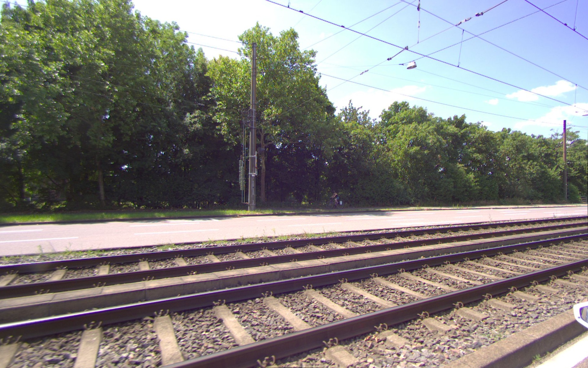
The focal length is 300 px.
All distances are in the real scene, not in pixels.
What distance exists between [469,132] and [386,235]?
35707mm

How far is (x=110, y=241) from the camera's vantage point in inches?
319

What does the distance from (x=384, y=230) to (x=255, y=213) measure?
1059 cm

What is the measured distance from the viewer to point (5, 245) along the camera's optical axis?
291 inches

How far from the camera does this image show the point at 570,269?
18.1 feet

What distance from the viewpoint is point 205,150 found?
27678mm

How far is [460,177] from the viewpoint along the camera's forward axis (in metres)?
35.6

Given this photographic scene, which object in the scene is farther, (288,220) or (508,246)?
(288,220)

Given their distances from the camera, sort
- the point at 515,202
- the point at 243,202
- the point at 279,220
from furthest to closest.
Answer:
1. the point at 515,202
2. the point at 243,202
3. the point at 279,220

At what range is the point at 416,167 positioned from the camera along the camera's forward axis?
35.9m

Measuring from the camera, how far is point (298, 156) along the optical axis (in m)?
27.9

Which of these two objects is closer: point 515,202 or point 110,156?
point 110,156

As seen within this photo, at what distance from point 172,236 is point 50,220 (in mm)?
9966

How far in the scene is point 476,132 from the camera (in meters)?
38.7

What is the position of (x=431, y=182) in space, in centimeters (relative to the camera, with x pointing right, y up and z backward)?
(1574, 44, -3494)

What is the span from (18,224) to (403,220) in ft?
54.2

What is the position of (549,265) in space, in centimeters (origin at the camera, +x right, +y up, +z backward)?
(446, -134, -531)

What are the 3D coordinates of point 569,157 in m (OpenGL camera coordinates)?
(43.62, 4.34, -48.14)

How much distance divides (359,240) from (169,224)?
7841 millimetres

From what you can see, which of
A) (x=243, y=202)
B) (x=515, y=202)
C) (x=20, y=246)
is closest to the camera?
(x=20, y=246)

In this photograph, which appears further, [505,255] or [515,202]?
[515,202]

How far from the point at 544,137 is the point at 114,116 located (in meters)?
57.8

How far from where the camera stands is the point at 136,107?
75.7 ft
